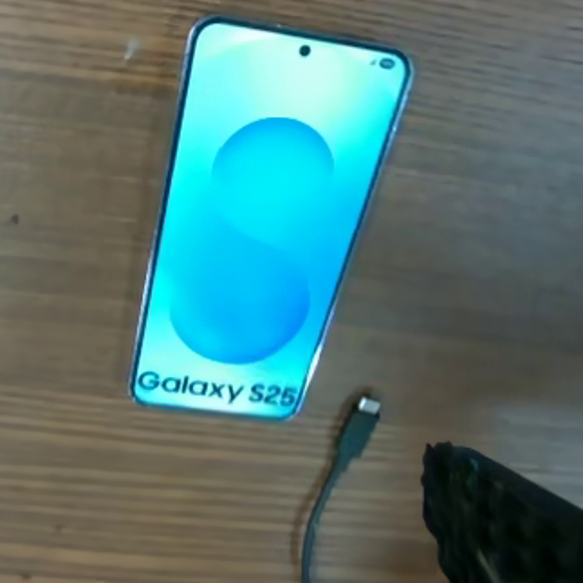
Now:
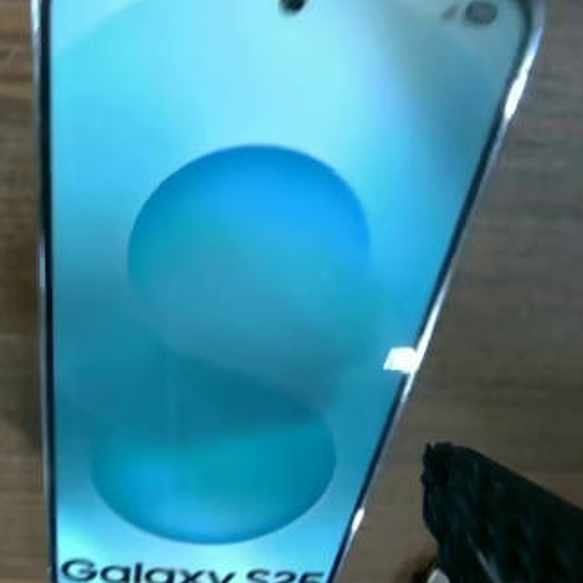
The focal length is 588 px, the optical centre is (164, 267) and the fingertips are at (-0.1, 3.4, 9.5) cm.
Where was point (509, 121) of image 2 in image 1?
[400, 117]
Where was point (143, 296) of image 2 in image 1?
[218, 193]
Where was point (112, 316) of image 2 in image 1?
[199, 203]
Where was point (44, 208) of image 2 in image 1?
[174, 137]
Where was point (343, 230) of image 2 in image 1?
[321, 164]
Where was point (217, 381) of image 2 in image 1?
[250, 247]
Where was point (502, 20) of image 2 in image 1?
[396, 67]
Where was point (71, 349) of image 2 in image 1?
[173, 222]
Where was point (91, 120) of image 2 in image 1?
[206, 99]
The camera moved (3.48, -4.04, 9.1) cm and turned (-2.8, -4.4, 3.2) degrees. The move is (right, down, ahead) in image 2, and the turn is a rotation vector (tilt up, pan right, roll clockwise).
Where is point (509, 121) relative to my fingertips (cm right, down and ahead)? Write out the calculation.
Same point in image 1: (400, 117)
Lens distortion: small
Corrected for the turn = (400, 117) rotated by (2.8, 4.4, -3.2) degrees = (448, 65)
Parallax in x = 448 - 509 = -61 px
Pixels from centre = 448 - 164 = 284 px
Depth = (focal length * move right - pixels from centre * move ahead) / parallax = (588 * 3.48 - 284 * 9.1) / (-61) = (2046.24 - 2584.4) / (-61) = -538.16 / (-61) = 8.8 cm
Right of the camera = (x - centre x) * depth / focal length = (509 - 164) * 8.8 / 588 = 5.2 cm
Down from the camera = (y - centre y) * depth / focal length = (121 - 267) * 8.8 / 588 = -2.2 cm
From the fingertips = (right, down, depth) - fingertips = (5.2, -2.2, 8.8) - (-0.1, 3.4, 9.5) = (5.3, -5.6, -0.7) cm
Is that point where the fingertips would close? no
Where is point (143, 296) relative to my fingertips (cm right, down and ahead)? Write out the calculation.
Same point in image 1: (218, 193)
Lens distortion: small
Corrected for the turn = (218, 193) rotated by (2.8, 4.4, -3.2) degrees = (259, 158)
Parallax in y = 158 - 296 = -138 px
Pixels from centre = 158 - 267 = -109 px
Depth = (focal length * move down - pixels from centre * move ahead) / parallax = (588 * (-4.04) - (-109) * 9.1) / (-138) = (-2375.52 - (-991.9)) / (-138) = -1383.62 / (-138) = 10.0 cm
Right of the camera = (x - centre x) * depth / focal length = (143 - 164) * 10.0 / 588 = -0.4 cm
Down from the camera = (y - centre y) * depth / focal length = (296 - 267) * 10.0 / 588 = 0.5 cm
From the fingertips = (right, down, depth) - fingertips = (-0.4, 0.5, 10.0) - (-0.1, 3.4, 9.5) = (-0.3, -2.9, 0.5) cm
Is that point where the fingertips would close? no
